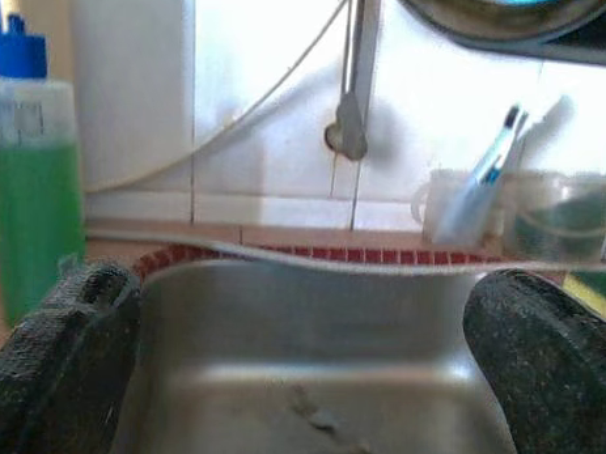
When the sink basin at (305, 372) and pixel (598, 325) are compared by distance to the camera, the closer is pixel (598, 325).
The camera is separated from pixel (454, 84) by 0.593 metres.
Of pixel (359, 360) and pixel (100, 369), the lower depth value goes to pixel (100, 369).
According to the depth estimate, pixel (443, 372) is 0.599 metres from the camera.
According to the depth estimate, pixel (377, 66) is 0.576 metres from the camera.
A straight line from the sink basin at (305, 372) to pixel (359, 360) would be 0.062 metres long.
